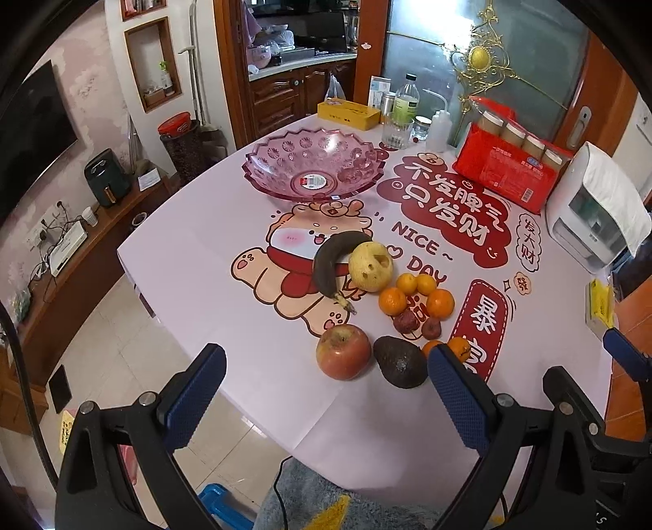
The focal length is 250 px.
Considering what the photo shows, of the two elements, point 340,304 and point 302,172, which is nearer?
point 340,304

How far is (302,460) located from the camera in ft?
0.822

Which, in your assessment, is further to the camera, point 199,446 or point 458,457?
point 199,446

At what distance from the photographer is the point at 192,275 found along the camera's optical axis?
383 mm

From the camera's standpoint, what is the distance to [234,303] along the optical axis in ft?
1.180

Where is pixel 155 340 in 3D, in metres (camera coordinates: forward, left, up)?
(1.057, 0.876, -0.329)

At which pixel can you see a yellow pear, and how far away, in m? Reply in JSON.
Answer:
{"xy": [371, 267], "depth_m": 0.332}

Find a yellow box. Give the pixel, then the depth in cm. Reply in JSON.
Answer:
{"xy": [349, 114], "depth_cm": 64.0}

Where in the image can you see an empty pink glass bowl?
(311, 165)

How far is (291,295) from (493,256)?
1.308 ft

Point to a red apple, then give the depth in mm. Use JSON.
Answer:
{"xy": [344, 353], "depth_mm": 274}

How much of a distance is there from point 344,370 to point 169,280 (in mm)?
325

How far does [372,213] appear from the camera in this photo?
0.464 metres

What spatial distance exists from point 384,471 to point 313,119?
0.882 m

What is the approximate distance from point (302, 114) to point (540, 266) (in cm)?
180.7

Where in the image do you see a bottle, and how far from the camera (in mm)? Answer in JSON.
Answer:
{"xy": [406, 102], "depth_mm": 569}

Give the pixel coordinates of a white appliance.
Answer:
(591, 212)

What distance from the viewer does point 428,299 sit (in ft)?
1.125

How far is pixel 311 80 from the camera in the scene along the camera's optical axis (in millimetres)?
1429

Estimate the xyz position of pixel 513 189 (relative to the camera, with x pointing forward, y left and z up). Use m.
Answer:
(0.492, -0.496, 0.228)

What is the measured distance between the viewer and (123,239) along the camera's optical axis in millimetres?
1106

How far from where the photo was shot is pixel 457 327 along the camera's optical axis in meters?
0.346

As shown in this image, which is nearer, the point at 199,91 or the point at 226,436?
the point at 226,436
